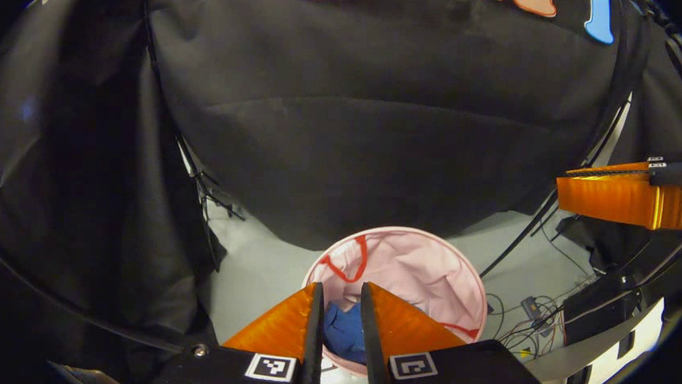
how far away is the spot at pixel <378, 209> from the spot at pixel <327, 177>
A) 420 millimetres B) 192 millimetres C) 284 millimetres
B) 192 millimetres
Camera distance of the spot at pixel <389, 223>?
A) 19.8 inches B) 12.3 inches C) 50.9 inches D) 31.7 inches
D) 31.7 inches
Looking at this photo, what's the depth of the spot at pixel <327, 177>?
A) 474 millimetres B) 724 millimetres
B) 724 millimetres
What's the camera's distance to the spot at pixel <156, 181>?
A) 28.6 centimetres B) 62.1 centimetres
B) 62.1 centimetres
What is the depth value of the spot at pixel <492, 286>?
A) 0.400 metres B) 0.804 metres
B) 0.804 metres
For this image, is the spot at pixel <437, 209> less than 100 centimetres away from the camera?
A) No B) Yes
B) Yes
